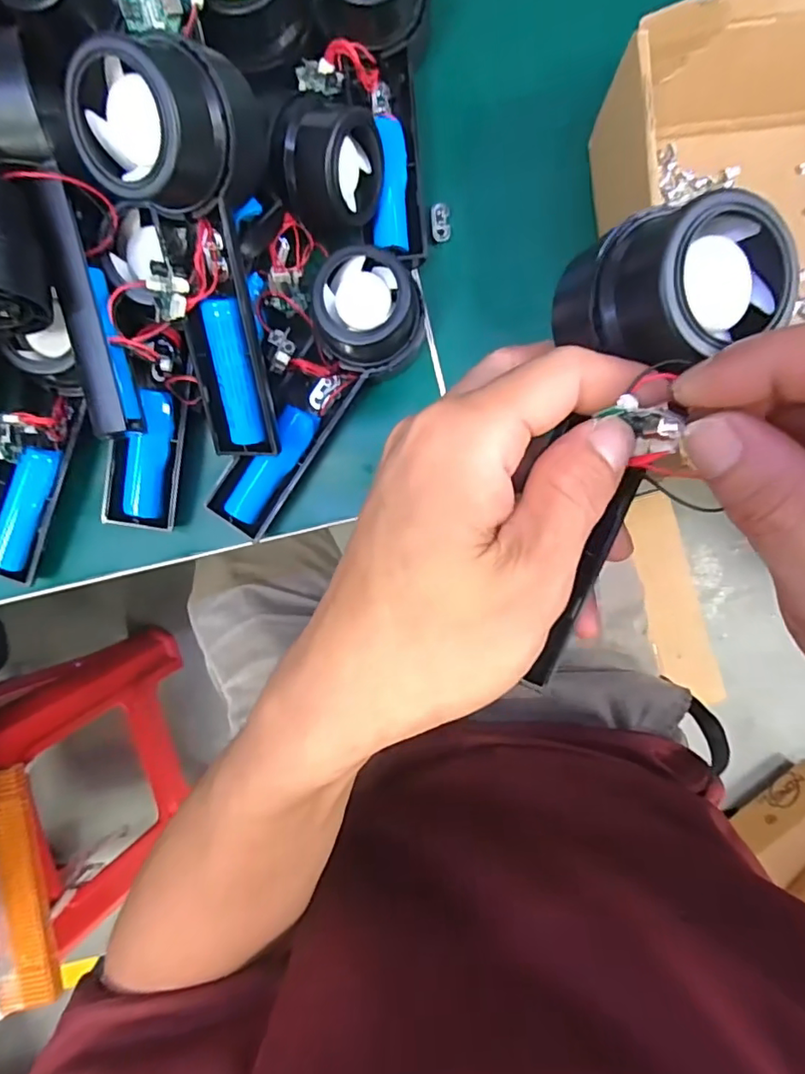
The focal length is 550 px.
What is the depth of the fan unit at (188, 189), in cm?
24.1
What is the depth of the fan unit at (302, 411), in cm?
29.2
